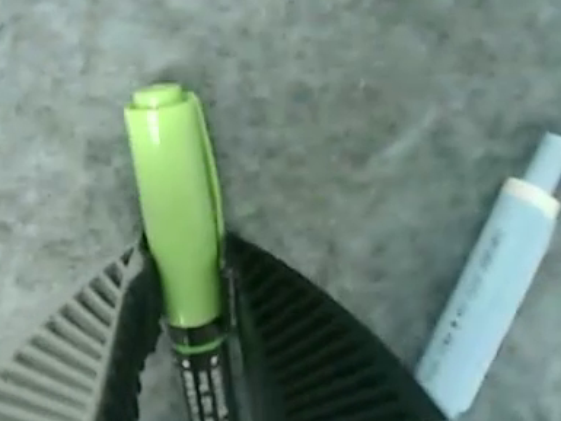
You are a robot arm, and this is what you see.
Which of the green marker located at [175, 206] and the spot at pixel [38, 396] is at the front, depth-wise?
Answer: the spot at pixel [38, 396]
Which one's further back, the spot at pixel [407, 376] or the spot at pixel [88, 42]?
Answer: the spot at pixel [88, 42]
How far into the scene is the spot at pixel [395, 25], counting from the camera?
Answer: approximately 5.0 inches
Say the depth of the spot at pixel [322, 37].
Answer: approximately 4.9 inches
Depth comparison between the spot at pixel [376, 203] and the spot at pixel [19, 0]: which is farther?
Answer: the spot at pixel [376, 203]
Roughly how far is the spot at pixel [376, 203] from the green marker located at [175, 206] in the actual scene?
Answer: approximately 1.7 inches
